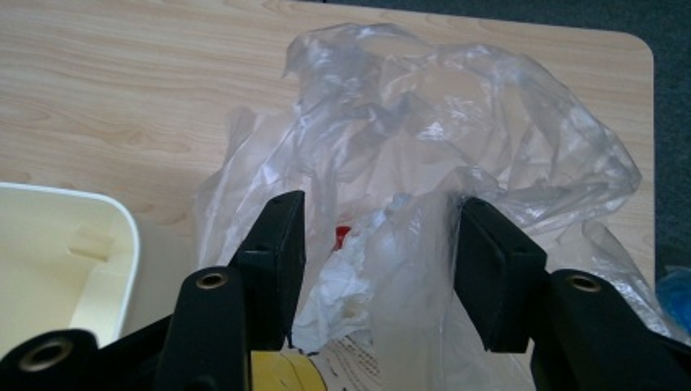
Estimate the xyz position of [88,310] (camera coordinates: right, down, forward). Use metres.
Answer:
(-0.196, 0.088, 0.269)

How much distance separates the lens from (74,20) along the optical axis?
1.269 feet

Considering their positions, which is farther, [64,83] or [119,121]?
[64,83]

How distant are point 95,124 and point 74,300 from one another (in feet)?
0.543

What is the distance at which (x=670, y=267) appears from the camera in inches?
31.92

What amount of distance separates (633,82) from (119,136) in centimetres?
44.4

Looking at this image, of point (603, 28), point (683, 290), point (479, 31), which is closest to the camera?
point (479, 31)

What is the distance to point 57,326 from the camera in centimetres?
25.8

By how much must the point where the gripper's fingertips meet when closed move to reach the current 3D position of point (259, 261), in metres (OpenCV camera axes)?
(-0.026, 0.007, -0.039)

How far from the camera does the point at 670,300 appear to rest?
2.116 ft

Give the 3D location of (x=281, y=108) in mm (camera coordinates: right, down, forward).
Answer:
(-57, -77, 315)

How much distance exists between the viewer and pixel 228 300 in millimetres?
62

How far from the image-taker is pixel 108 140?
1.075 ft

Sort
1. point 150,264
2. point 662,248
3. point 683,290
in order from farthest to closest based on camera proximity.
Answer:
point 662,248 > point 683,290 > point 150,264

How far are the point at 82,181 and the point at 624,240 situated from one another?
17.26 inches

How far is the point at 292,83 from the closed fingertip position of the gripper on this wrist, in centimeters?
24.2

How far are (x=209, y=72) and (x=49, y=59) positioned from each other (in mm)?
186

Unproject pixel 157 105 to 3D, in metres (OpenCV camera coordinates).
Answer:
(-0.178, -0.086, 0.334)

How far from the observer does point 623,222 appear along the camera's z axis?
0.246 metres

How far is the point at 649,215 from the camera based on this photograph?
0.246m

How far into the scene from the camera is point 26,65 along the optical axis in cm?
37.2

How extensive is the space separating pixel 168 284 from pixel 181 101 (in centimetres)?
23.8

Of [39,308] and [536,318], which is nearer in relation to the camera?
[536,318]

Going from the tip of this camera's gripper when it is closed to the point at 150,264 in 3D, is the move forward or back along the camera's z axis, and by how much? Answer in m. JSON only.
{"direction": "forward", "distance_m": 0.023}

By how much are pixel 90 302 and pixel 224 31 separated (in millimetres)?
271

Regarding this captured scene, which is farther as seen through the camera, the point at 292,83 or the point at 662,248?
the point at 662,248

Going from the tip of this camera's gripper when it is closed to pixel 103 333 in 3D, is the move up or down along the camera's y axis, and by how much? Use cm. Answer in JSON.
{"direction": "down", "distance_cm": 9.6}
